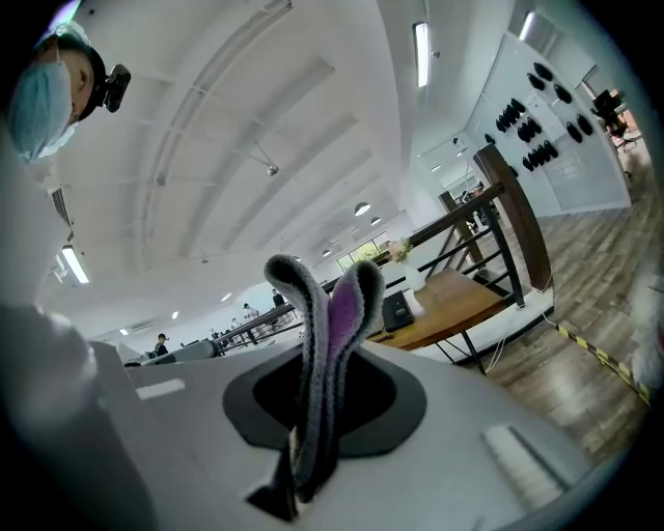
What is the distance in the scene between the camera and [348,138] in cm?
368.8

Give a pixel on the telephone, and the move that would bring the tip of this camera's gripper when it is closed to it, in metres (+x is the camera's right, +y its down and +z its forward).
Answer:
[396,310], offset (0.390, 0.213, 0.722)

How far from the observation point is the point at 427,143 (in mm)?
3167

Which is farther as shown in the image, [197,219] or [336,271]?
[336,271]

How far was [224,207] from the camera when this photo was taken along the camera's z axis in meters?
3.88

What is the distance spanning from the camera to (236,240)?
539.4 centimetres

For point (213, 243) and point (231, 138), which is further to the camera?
point (213, 243)

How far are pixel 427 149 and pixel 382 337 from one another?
481.0 centimetres

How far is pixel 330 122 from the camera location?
121.85 inches

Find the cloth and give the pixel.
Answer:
(324,364)

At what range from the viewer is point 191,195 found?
2.90 metres

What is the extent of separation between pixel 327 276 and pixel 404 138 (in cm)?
659.7

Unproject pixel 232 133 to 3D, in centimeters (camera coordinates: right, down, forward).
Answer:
(-186.6, -254.0, 226.7)

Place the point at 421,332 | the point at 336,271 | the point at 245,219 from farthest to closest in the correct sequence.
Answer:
the point at 336,271
the point at 245,219
the point at 421,332

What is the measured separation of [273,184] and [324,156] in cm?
166.3

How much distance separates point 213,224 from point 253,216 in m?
1.32

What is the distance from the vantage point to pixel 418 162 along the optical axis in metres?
3.41

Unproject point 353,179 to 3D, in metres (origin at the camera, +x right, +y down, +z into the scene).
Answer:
(0.894, -3.063, 5.352)

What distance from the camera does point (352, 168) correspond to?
4818 millimetres
